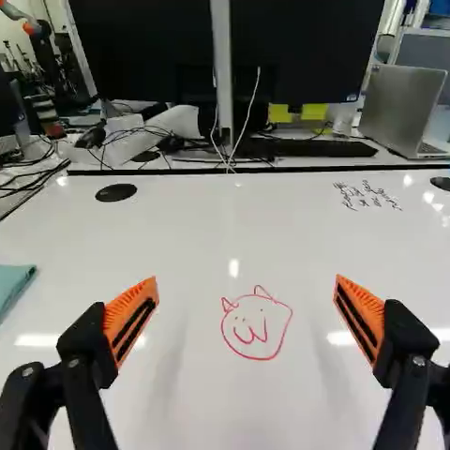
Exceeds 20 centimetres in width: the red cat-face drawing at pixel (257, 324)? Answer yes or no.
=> no
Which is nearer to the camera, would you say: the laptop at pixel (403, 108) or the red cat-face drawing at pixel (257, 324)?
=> the red cat-face drawing
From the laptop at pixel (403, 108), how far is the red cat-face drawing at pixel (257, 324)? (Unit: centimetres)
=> 78.0 centimetres
